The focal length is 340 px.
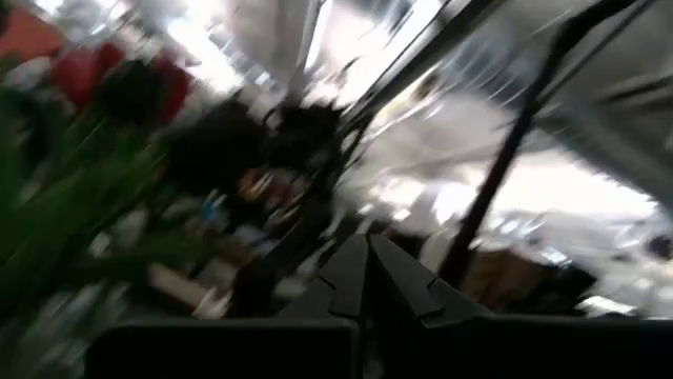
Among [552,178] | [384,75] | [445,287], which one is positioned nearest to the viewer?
[445,287]

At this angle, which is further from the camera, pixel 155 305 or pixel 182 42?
pixel 182 42

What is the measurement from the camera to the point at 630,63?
7.384 feet

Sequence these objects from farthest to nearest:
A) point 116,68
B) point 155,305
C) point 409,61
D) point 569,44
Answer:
point 409,61, point 569,44, point 155,305, point 116,68

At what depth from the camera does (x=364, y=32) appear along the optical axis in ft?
11.445

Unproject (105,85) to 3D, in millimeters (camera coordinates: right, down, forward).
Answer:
(-151, -69, 218)

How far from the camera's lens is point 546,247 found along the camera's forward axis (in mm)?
3942

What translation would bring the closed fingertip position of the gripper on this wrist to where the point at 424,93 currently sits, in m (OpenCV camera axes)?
(0.958, -1.140, 3.740)

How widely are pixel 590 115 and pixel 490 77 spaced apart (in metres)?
0.818

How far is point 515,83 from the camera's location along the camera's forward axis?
2639 millimetres

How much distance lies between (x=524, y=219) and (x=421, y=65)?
8.801 feet

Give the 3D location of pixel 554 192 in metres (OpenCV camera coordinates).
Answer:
(2.472, -0.002, 3.870)

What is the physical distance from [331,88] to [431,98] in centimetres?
155.0

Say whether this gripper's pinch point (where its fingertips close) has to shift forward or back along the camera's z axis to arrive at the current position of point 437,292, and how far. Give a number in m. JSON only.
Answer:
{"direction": "back", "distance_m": 0.042}

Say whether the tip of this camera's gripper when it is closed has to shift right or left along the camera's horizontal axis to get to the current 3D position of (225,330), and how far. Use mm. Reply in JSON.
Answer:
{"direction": "left", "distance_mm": 22}

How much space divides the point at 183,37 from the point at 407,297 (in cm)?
578.3

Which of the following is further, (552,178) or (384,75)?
(552,178)

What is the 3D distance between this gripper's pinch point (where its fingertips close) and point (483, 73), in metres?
2.902

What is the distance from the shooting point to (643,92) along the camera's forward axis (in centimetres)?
245.4

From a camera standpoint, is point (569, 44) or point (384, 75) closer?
point (569, 44)

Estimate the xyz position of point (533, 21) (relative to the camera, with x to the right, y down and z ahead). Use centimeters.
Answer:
(141.0, -123.3, 243.8)

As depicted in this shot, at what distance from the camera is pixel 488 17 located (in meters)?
1.639

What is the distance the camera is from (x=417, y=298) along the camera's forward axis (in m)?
0.066

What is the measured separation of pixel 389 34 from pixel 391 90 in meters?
0.443

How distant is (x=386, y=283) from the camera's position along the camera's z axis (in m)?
0.080

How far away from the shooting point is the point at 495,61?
2548mm

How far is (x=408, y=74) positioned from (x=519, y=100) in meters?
1.004
